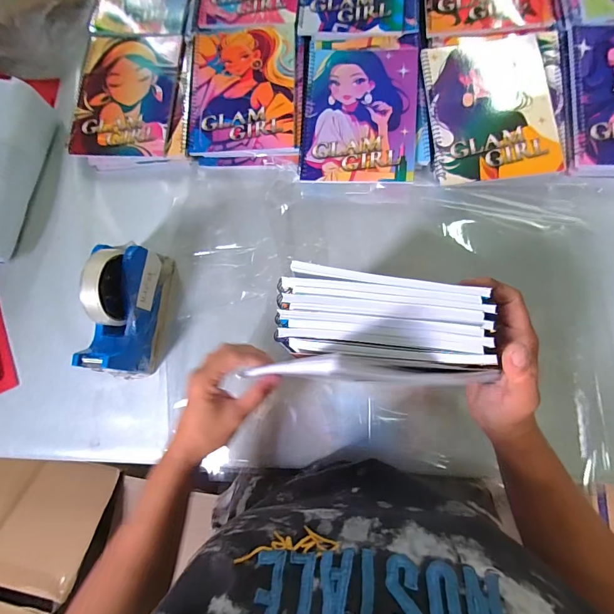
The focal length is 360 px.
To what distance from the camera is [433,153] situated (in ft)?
1.533

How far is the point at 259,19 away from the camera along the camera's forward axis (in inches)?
20.92

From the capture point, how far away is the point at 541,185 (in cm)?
45.7

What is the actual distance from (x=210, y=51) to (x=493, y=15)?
0.394m

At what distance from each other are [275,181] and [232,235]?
95 millimetres

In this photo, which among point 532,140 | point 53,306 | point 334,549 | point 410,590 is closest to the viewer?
point 410,590

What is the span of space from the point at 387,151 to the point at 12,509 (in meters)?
0.752

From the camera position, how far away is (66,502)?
60.2 cm

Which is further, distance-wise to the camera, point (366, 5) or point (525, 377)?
point (366, 5)

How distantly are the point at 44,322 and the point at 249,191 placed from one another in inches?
13.39

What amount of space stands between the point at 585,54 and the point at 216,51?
49.1cm

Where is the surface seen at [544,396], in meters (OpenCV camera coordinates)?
(0.278, 0.105, 0.425)

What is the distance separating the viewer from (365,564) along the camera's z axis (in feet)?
0.668

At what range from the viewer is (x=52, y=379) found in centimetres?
48.6

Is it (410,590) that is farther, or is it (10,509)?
(10,509)

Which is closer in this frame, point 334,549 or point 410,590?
point 410,590

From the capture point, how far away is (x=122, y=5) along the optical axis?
0.557 metres

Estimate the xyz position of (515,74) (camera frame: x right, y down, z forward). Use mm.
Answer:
(267, -297, 465)

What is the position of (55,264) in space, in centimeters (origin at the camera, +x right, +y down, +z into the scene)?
(-36.1, -6.2, 52.1)

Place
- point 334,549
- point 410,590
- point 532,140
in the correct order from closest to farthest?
point 410,590
point 334,549
point 532,140

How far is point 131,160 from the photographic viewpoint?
0.519 meters

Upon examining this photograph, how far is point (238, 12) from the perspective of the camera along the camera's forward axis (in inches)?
21.19

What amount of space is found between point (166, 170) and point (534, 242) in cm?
49.9
